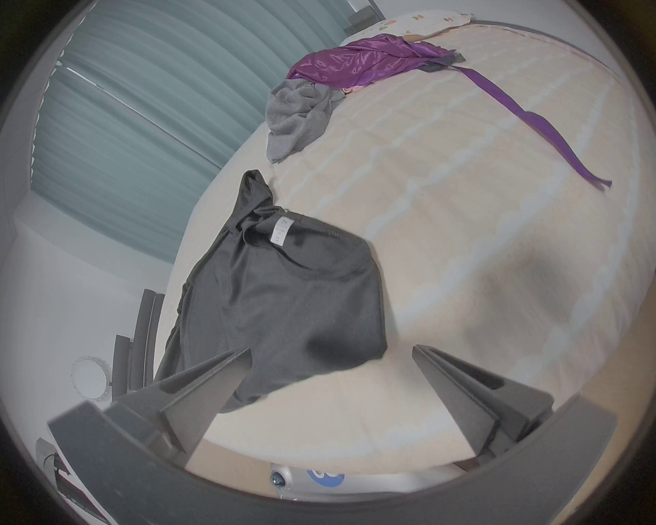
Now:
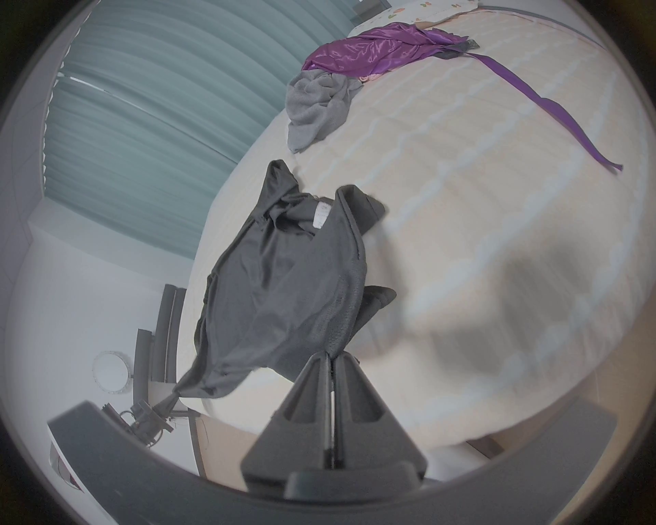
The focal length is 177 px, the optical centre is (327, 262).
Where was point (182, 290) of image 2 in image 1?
[161, 296]
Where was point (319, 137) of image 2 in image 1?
[297, 148]
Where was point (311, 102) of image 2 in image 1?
[291, 112]
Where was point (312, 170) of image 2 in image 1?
[286, 182]
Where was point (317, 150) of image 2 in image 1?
[293, 162]
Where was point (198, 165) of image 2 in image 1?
[182, 168]
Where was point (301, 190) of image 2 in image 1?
[274, 202]
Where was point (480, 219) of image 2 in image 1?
[448, 242]
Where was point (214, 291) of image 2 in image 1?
[188, 301]
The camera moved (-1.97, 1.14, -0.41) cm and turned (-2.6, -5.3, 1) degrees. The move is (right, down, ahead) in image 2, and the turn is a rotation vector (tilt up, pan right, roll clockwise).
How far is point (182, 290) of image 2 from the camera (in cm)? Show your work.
In image 1: (161, 296)
Lens distortion: too large to triangulate
Depth by eye ≈ 192.9 cm
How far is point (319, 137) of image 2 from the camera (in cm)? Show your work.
In image 1: (297, 148)
Lens distortion: too large to triangulate
Depth by eye ≈ 31.2 cm
